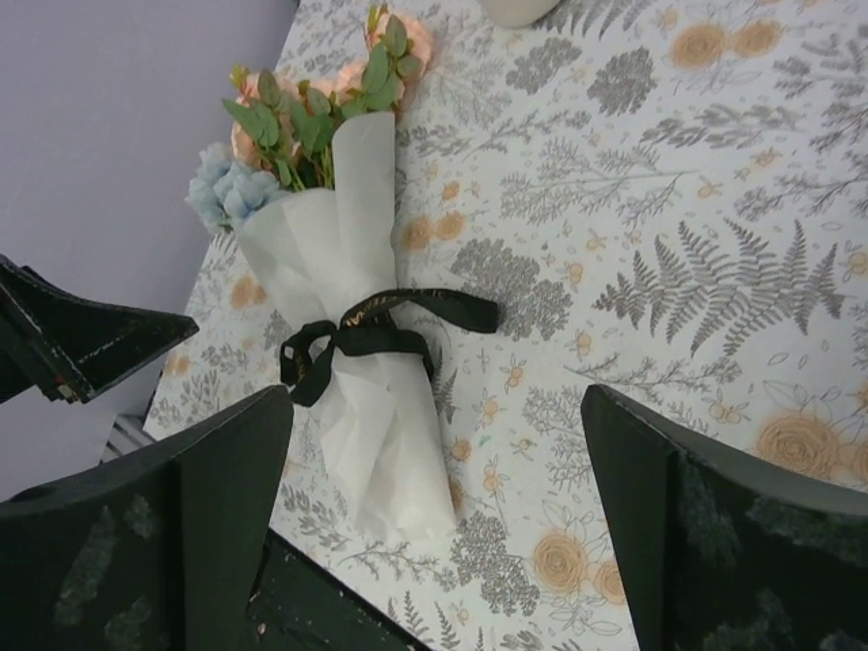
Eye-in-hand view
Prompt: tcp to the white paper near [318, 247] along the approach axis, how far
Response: about 12.0in

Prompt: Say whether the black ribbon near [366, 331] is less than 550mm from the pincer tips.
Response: yes

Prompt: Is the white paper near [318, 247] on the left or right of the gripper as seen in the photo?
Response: left

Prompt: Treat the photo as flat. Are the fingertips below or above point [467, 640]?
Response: above

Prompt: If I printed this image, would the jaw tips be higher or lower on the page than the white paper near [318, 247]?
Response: lower

